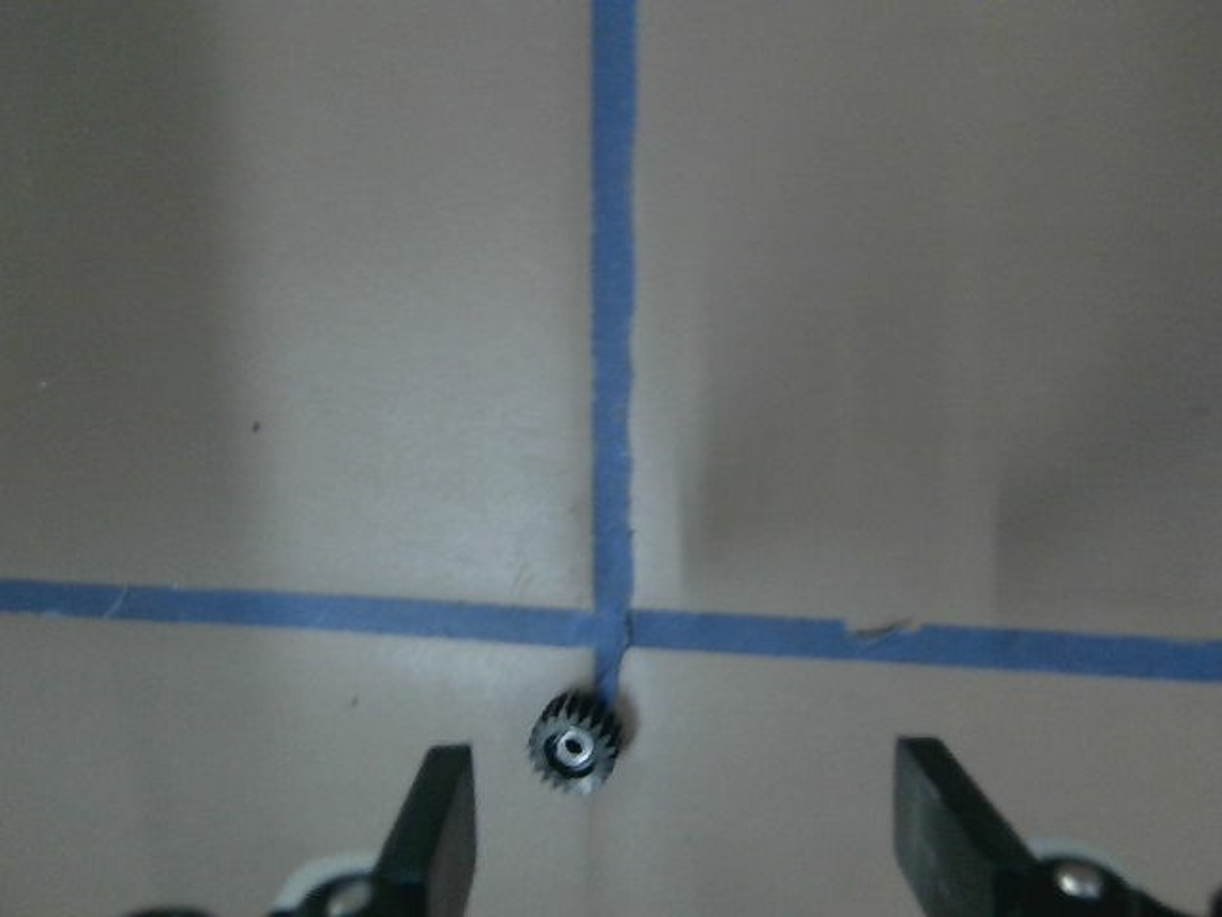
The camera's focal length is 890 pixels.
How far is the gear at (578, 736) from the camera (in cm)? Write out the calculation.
Physical size ≈ 2.3 cm
Edge pixels: (554, 786), (597, 700)
Size in the image = √((597 - 554)² + (786 - 700)²) = 96 px
Depth = focal length · physical size / size in the image = 890 · 2.3 / 96 = 21.3 cm
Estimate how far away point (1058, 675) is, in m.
0.198
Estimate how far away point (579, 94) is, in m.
0.193
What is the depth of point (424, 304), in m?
0.209
